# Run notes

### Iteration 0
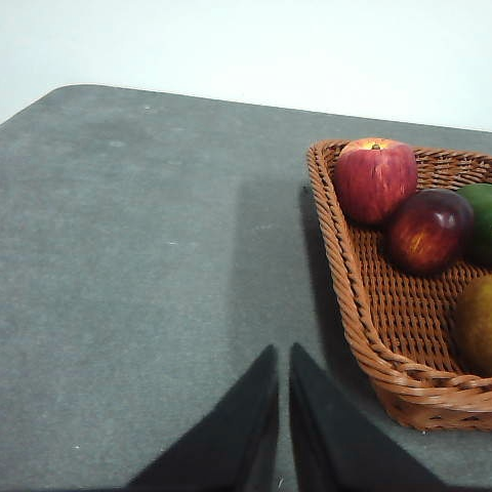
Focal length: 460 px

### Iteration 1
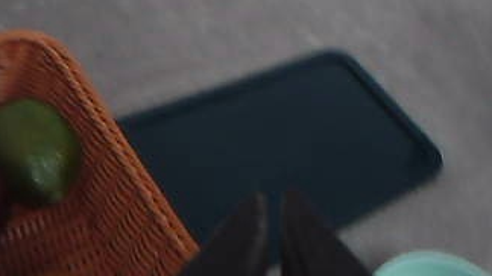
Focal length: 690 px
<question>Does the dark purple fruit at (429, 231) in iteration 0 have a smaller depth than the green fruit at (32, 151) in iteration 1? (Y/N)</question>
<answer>Y</answer>
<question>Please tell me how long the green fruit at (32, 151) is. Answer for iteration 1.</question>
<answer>3.0 inches</answer>
